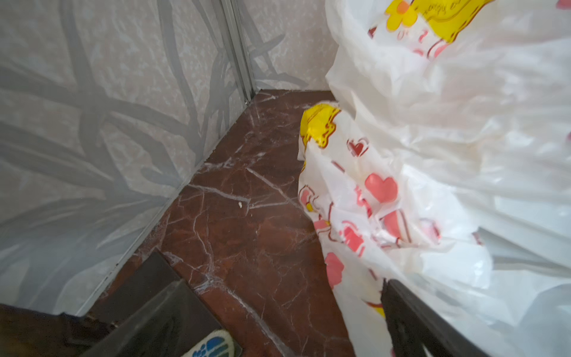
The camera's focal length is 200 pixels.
From where the picture was taken, the white bags at <433, 155> is about 4.9 inches away.
From the viewpoint of this photo, the spot at pixel <467, 335> is 4.2 inches away.
The spot at pixel <504, 231> sits 4.4 inches from the camera.
The real-world distance between the spot at pixel <107, 74> and the white bags at <433, 155> is approximately 13.8 inches.
Relative to the camera, the spot at pixel <102, 228> sits at a depth of 10.5 inches.
